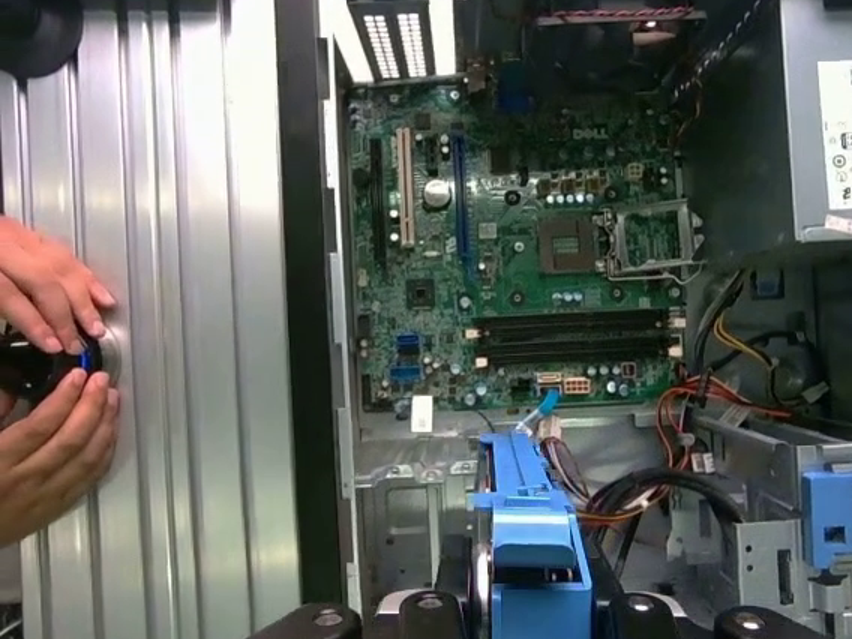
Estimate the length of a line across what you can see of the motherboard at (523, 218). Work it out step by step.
Physical span ≈ 22.1 cm
Edge pixels: (521, 108), (527, 403)
Span in pixels = √((527 - 521)² + (403 - 108)²) = 295 px
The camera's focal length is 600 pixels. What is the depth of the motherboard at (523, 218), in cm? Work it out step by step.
Distance = focal length × physical span / span in pixels = 600 × 22.1 / 295 = 44.9 cm
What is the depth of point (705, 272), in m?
0.45
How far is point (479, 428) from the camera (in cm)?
44.2
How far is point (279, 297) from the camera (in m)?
0.46
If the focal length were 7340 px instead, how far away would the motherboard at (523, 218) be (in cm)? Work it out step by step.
Distance = focal length × physical span / span in pixels = 7340 × 22.1 / 295 = 549.9 cm
